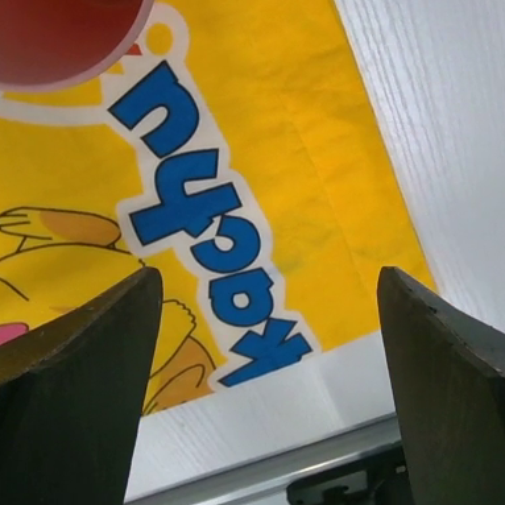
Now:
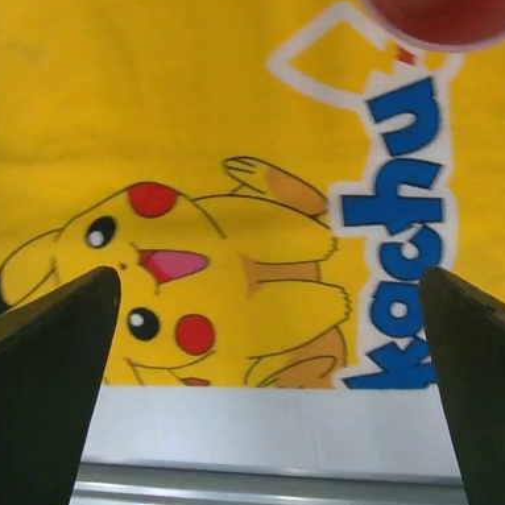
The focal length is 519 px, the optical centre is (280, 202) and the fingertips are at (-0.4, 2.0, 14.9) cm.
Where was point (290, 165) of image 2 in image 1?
[63, 201]
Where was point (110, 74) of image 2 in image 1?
out of view
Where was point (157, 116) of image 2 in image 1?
out of view
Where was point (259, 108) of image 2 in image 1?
[0, 155]
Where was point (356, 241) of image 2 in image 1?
[165, 254]
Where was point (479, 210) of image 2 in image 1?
[273, 181]
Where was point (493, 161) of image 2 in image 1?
[267, 127]
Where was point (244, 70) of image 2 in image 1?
out of view
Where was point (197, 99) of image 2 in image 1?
out of view
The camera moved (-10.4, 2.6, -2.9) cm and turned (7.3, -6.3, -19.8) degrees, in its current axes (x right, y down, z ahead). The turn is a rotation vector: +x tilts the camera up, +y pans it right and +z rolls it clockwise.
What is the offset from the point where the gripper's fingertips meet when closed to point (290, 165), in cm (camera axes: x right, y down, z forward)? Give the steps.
In image 1: (63, 201)
Lens distortion: small
With the camera's turn undone = (63, 201) rotated by (-7.3, 6.3, 19.8) degrees = (128, 204)
Disparity in x = 128 - 290 = -162 px
Pixels from centre = 128 - 280 = -152 px
Depth = (focal length · move right - pixels from centre · move ahead) / disparity = (519 · (-10.4) - (-152) · (-2.9)) / (-162) = (-5397.6 - 440.8) / (-162) = -5838.4 / (-162) = 36.0 cm
Right of the camera = (x - centre x) · depth / focal length = (290 - 280) · 36.0 / 519 = 0.7 cm
Down from the camera = (y - centre y) · depth / focal length = (165 - 202) · 36.0 / 519 = -2.6 cm
From the fingertips = (right, down, depth) - fingertips = (0.7, -2.6, 36.0) - (-0.4, 2.0, 14.9) = (1.1, -4.6, 21.1) cm
Between the fingers? no
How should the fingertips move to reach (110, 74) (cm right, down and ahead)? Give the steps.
In image 1: out of view, so can't triangulate
Estimated depth ≈ 35.7 cm
Right of the camera = (x - centre x) · depth / focal length = (110 - 280) · 35.7 / 519 = -11.7 cm
Down from the camera = (y - centre y) · depth / focal length = (74 - 202) · 35.7 / 519 = -8.8 cm
From the fingertips = (right, down, depth) - fingertips = (-11.7, -8.8, 35.7) - (-0.4, 2.0, 14.9) = (-11.3, -10.8, 20.8) cm
Between the fingers? no
